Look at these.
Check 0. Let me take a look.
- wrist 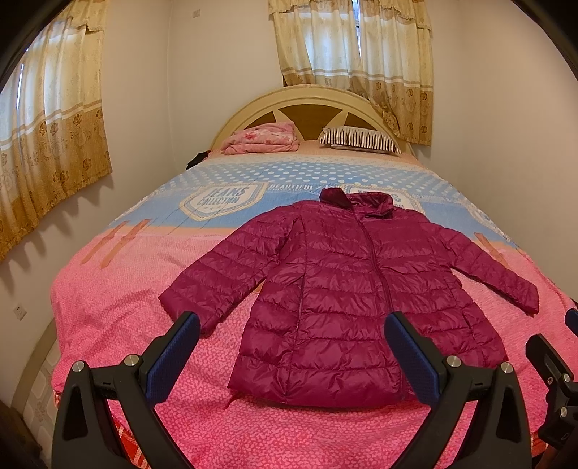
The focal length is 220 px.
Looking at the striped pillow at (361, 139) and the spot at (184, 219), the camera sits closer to the spot at (184, 219).
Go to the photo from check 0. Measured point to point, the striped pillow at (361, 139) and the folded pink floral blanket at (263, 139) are 28.8 in apart.
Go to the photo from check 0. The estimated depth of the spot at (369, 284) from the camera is 14.8 in.
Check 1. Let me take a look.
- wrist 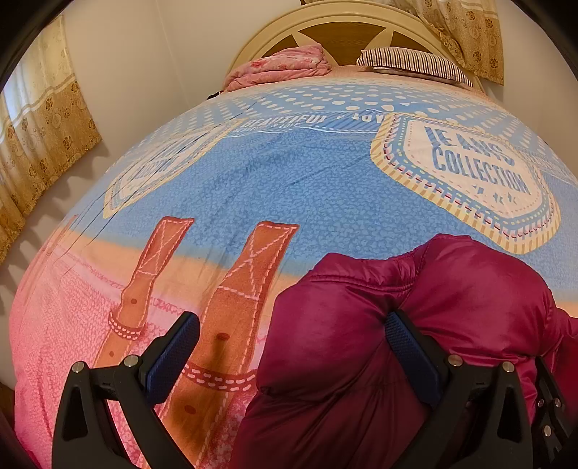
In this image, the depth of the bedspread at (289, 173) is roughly 9.1 in.
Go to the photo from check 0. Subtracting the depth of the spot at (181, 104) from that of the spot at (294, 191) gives -35.9 in.
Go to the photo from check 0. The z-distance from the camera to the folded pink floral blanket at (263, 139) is 57.0 in.
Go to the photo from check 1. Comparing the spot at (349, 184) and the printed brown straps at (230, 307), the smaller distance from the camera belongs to the printed brown straps at (230, 307).
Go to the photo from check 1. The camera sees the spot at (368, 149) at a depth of 9.6 in.
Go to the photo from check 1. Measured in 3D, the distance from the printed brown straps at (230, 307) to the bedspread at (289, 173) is 6.1 in.
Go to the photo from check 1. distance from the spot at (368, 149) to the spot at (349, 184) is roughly 3.3 in
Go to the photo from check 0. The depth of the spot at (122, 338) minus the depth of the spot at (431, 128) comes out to -49.4 in.
